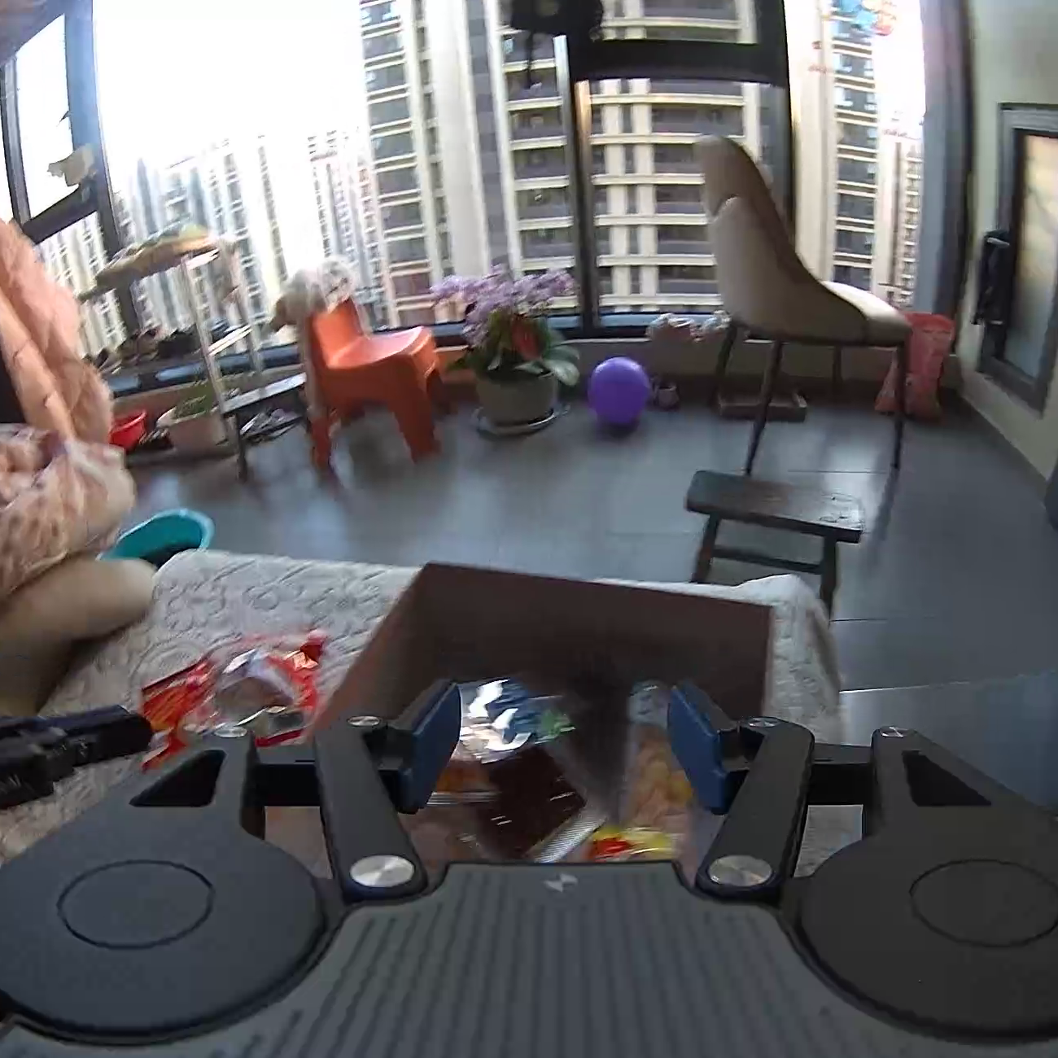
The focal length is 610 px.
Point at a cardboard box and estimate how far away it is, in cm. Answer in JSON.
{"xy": [461, 622], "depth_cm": 33.5}
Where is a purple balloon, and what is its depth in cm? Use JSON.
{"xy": [619, 383], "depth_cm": 175.7}
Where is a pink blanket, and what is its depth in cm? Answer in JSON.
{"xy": [72, 490], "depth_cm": 34.8}
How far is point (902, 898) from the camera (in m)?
0.05
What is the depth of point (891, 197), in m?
1.75
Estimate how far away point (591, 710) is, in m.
0.31
